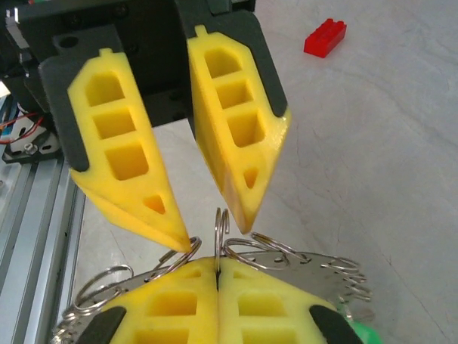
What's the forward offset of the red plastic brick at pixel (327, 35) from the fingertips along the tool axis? 14.5 in
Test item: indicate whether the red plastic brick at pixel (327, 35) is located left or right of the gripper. right
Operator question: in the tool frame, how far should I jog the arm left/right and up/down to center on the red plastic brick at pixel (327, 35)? 6.0 in right, then 2.0 in up
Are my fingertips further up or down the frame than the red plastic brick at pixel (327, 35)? down
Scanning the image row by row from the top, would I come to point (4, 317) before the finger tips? no
